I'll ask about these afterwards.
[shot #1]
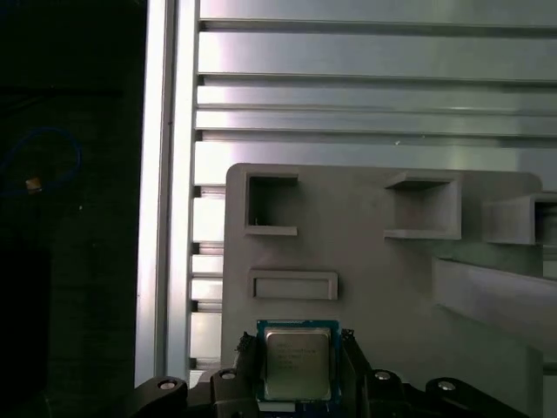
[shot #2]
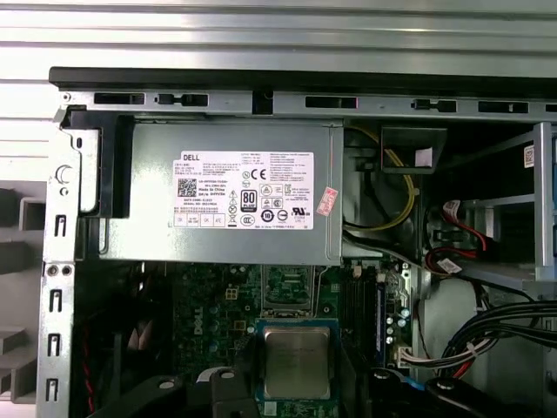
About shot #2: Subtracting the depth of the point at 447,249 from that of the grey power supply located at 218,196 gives -9.7cm.
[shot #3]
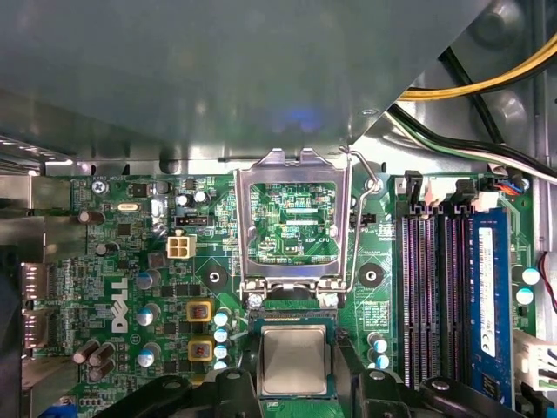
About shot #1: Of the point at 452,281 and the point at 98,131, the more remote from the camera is the point at 98,131.
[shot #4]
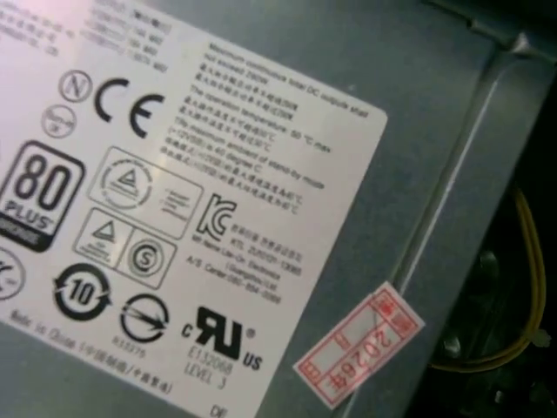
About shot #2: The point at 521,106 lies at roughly 18.2cm from the camera.
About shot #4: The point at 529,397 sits 18.2cm from the camera.
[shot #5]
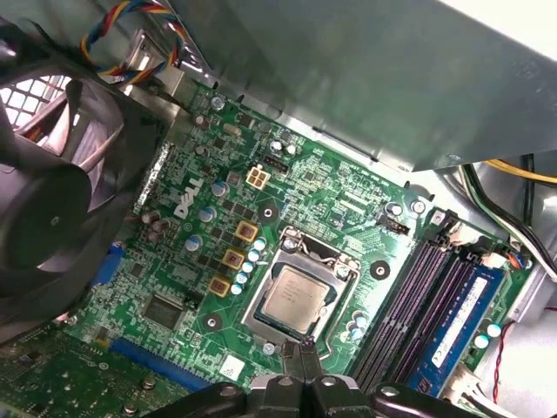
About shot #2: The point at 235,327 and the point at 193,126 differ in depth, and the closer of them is the point at 193,126.
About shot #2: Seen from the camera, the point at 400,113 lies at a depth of 18.1cm.
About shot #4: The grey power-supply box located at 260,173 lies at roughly 4.2cm from the camera.
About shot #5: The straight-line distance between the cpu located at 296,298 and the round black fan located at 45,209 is 13.8cm.
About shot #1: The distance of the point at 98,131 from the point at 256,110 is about 105.2cm.
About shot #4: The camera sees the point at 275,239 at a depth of 4.1cm.
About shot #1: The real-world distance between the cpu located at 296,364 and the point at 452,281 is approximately 11.9cm.
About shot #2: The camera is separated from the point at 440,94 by 18.0cm.
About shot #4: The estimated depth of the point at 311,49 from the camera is 4.3cm.
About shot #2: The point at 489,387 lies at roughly 34.1cm from the camera.
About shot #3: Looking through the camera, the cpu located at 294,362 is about 15.6cm away.
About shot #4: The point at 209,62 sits 4.3cm from the camera.
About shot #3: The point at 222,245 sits 16.7cm from the camera.
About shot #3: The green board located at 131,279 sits 16.6cm from the camera.
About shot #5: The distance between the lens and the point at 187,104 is 19.8cm.
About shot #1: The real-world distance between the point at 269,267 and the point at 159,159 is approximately 10.9cm.
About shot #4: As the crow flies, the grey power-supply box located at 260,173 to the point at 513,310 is 20.1cm.
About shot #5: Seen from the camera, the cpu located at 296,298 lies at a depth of 20.3cm.
